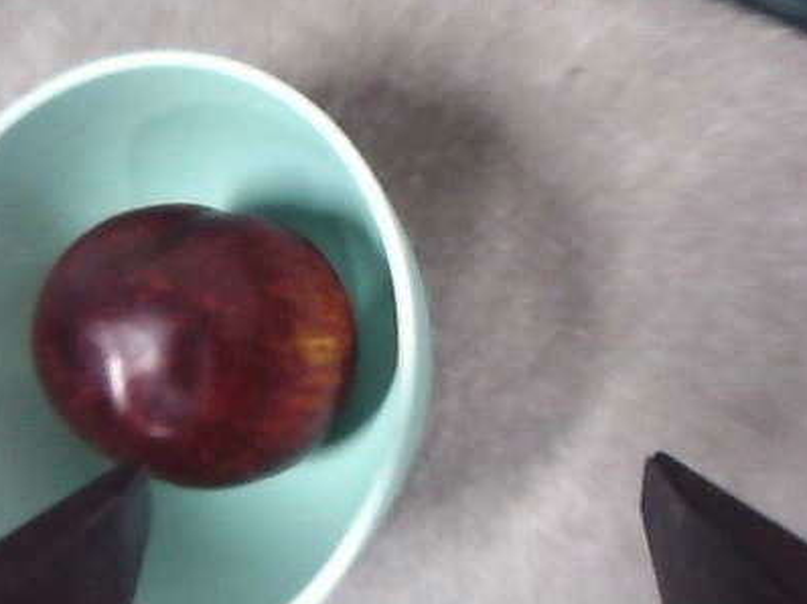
Query: If the end effector should aim straight at the dark maroon plum, what in-plane move is needed?
Result: left: 1.5 inches; up: 0.0 inches
Query: If the end effector should aim straight at the teal bowl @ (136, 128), what in-plane move is needed?
Result: left: 2.3 inches; up: 1.1 inches
Query: How much reach is still needed along the approach axis to get level with the dark maroon plum?
Result: 1.9 inches
Query: In this picture, how far from the camera is the teal bowl?
Result: 8.1 inches
